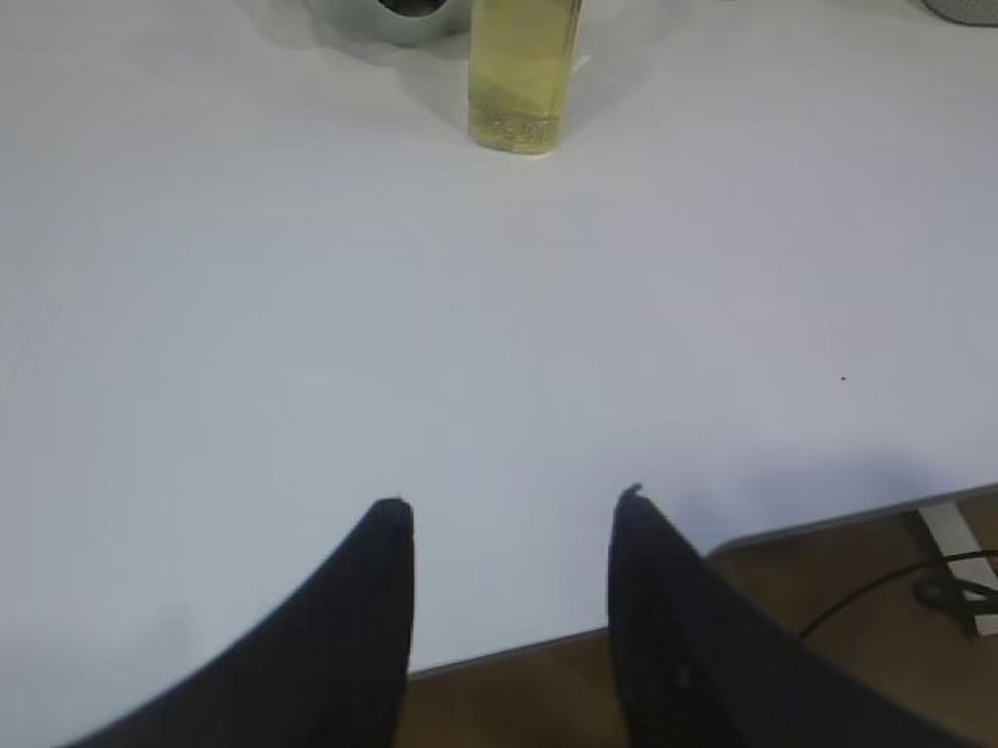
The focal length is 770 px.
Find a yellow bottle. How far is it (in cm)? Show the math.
Location: (521, 38)
Edge pixels: (471, 70), (567, 78)
Apparent span = sqrt((567 - 471)**2 + (78 - 70)**2) = 96 px
Actual span ~ 5.6 cm
Depth = focal length * actual span / apparent span = 770 * 5.6 / 96 = 44.9 cm
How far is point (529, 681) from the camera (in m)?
0.362
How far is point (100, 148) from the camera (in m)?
0.464
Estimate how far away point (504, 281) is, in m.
0.432
